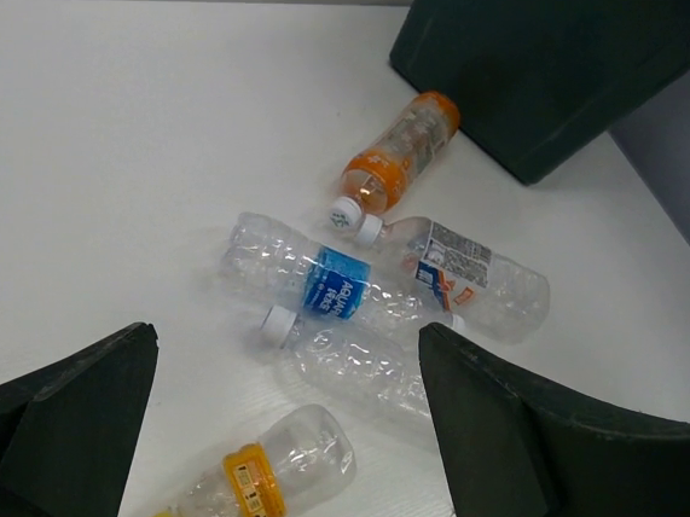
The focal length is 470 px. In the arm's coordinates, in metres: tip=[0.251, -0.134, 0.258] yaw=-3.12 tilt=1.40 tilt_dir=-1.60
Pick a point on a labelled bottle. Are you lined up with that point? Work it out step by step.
Labelled bottle: pixel (299, 464)
Spot straight below the gripper: (206, 452)
Error right in the picture ≈ 0.071 m
Error up in the picture ≈ -0.008 m
Picture right, in the arm's axes = (cos(yaw), sin(yaw)) = (cos(-3.12), sin(-3.12)) = (-1.000, -0.022)
Picture up, in the arm's axes = (-sin(yaw), cos(yaw)) = (0.022, -1.000)
Move = error right × picture right + error up × picture up = 0.071 × (-1.000, -0.022) + (-0.008) × (0.022, -1.000) = (-0.071, 0.006) m
Goal = tip + move = (0.251, -0.134) + (-0.071, 0.006) = (0.180, -0.128) m
Length of the move = √((-0.071)² + 0.006²) = 0.071 m
Lined up (within 0.02 m)? 0.071 ≥ 0.02, so no
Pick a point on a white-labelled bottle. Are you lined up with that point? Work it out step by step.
White-labelled bottle: pixel (500, 296)
Spot straight below the gripper: (206, 452)
Error right in the picture ≈ 0.250 m
Error up in the picture ≈ 0.138 m
Picture right, in the arm's axes = (cos(yaw), sin(yaw)) = (cos(-3.12), sin(-3.12)) = (-1.000, -0.022)
Picture up, in the arm's axes = (-sin(yaw), cos(yaw)) = (0.022, -1.000)
Move = error right × picture right + error up × picture up = 0.250 × (-1.000, -0.022) + 0.138 × (0.022, -1.000) = (-0.247, -0.144) m
Goal = tip + move = (0.251, -0.134) + (-0.247, -0.144) = (0.004, -0.278) m
Length of the move = √((-0.247)² + (-0.144)²) = 0.286 m
Lined up (within 0.02 m)? 0.286 ≥ 0.02, so no
